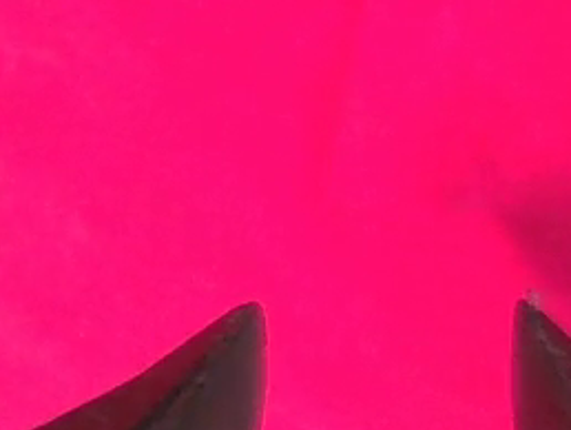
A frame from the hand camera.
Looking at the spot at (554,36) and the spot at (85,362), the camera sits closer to the spot at (554,36).
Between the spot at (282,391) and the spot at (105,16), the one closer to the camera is the spot at (105,16).
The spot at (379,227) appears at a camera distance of 0.22 meters.
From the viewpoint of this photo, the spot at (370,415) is 0.25 meters away.
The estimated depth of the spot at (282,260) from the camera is 0.23 meters.
